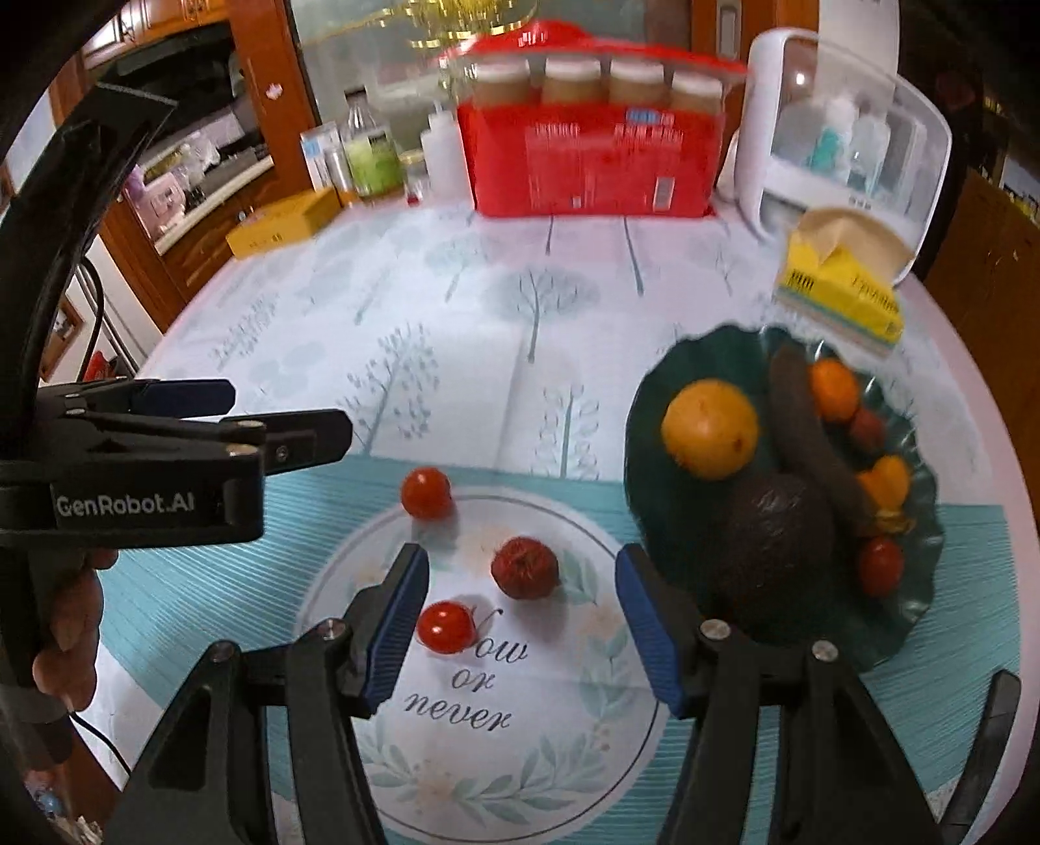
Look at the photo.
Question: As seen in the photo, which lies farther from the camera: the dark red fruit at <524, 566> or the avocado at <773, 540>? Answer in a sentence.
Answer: Of the dark red fruit at <524, 566> and the avocado at <773, 540>, the camera is farther from the dark red fruit.

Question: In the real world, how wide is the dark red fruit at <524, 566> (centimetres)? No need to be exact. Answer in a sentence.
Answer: For the dark red fruit at <524, 566>, the width is 3 centimetres.

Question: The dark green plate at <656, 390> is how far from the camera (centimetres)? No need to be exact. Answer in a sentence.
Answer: The dark green plate at <656, 390> sits 22 centimetres from the camera.

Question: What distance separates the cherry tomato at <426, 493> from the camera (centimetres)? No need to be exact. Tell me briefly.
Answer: The depth of the cherry tomato at <426, 493> is 20 centimetres.

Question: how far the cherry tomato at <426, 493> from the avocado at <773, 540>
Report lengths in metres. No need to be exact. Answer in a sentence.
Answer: The direct distance between the cherry tomato at <426, 493> and the avocado at <773, 540> works out to 0.17 metres.

